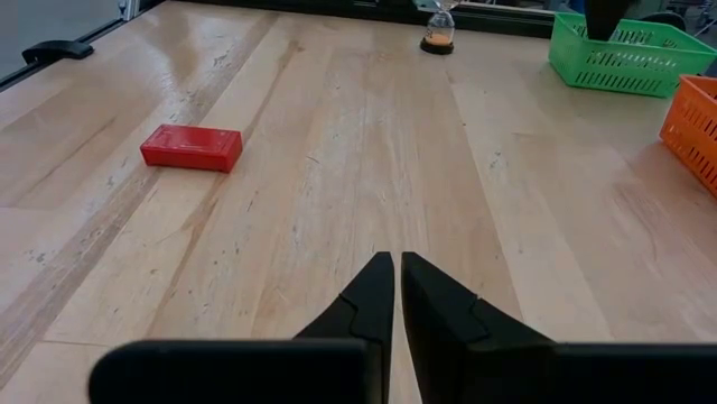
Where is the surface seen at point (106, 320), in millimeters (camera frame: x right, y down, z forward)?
(-125, 57, 177)

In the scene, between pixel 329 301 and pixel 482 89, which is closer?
pixel 329 301

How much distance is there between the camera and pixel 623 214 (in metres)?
0.268

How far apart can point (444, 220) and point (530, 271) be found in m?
0.061

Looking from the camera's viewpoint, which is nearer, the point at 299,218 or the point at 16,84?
the point at 299,218

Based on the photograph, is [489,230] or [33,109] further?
[33,109]

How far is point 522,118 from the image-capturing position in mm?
367

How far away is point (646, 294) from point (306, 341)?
0.831ft

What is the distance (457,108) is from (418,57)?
13.5 centimetres

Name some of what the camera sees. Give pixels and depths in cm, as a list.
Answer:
- pale worktop [335, 134]: 31.8 cm

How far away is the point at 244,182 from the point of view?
0.261 m

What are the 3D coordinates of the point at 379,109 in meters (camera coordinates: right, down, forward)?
(0.017, -0.092, 0.358)

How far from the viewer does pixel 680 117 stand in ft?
1.075

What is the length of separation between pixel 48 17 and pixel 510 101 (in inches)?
22.93

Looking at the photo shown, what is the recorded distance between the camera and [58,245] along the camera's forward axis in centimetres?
20.7

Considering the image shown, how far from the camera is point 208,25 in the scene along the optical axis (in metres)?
0.504

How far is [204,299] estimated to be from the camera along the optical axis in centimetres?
19.0

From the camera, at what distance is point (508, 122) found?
35.9 cm
